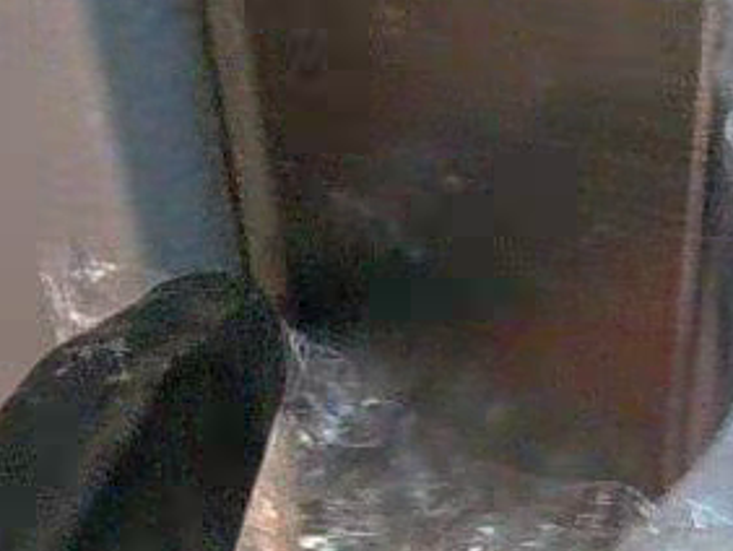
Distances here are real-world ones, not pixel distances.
**Question:** I want to know how far the spot at pixel x=188, y=102 is from the spot at pixel x=331, y=508.
**Answer:** 4.6cm

**Question:** I want to know how far the spot at pixel x=198, y=100 is from the spot at pixel x=55, y=37.
**Answer:** 1.4cm

**Question:** I want to know how far the spot at pixel x=282, y=81 is from the spot at pixel x=167, y=266.
**Answer:** 2.6cm

